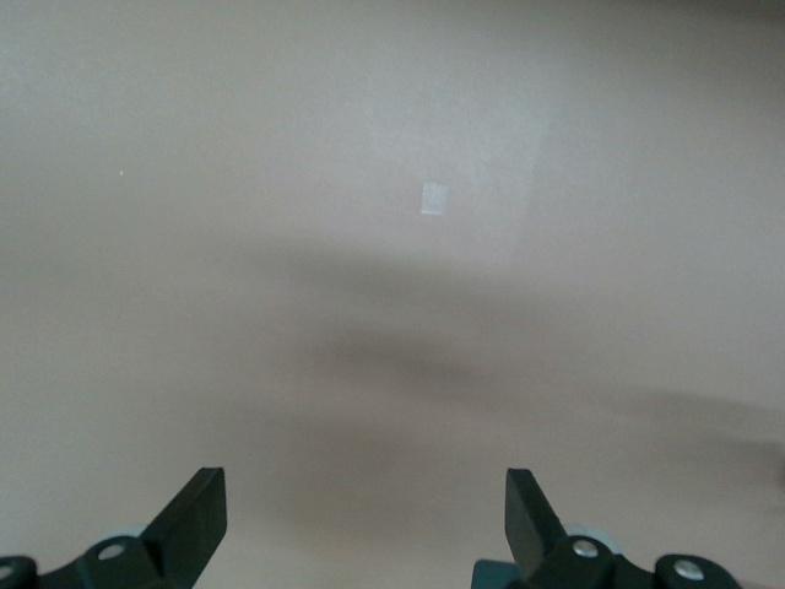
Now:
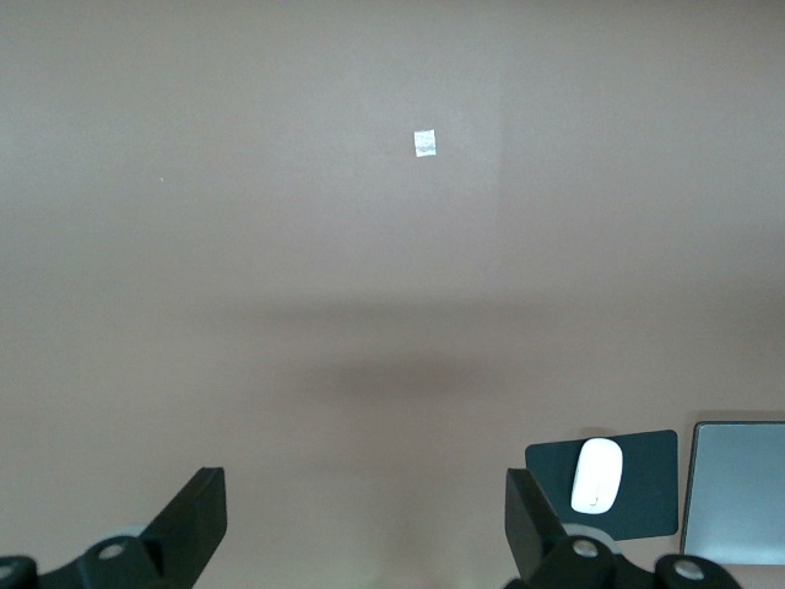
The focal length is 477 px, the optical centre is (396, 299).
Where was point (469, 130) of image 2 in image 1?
[489, 195]
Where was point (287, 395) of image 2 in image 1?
[218, 444]
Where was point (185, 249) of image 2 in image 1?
[134, 257]
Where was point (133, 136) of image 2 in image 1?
[96, 115]
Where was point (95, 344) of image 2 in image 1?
[12, 338]
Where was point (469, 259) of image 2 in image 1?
[456, 342]
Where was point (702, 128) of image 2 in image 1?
[765, 253]
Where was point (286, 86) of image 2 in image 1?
[285, 96]
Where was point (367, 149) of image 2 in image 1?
[365, 190]
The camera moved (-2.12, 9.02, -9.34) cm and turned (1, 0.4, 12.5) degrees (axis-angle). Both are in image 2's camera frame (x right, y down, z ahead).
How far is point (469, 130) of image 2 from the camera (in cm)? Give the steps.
In image 1: (489, 195)
Lens distortion: small
Corrected for the turn = (489, 195) rotated by (-1, -0.4, -12.5) degrees = (462, 187)
Shift in y = 187 - 130 = 57 px
Pixels from centre = 187 - 299 = -112 px
Depth = (focal length * move down - pixels from centre * move ahead) / shift = (477 * 9.02 - (-112) * (-9.34)) / 57 = (4302.54 - 1046.08) / 57 = 3256.46 / 57 = 57.1 cm
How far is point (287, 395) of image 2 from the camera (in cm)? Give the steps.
In image 1: (218, 444)
Lens distortion: small
Corrected for the turn = (218, 444) rotated by (-1, -0.4, -12.5) degrees = (250, 489)
Shift in y = 489 - 395 = 94 px
Pixels from centre = 489 - 299 = 190 px
Depth = (focal length * move down - pixels from centre * move ahead) / shift = (477 * 9.02 - 190 * (-9.34)) / 94 = (4302.54 - (-1774.6)) / 94 = 6077.14 / 94 = 64.7 cm
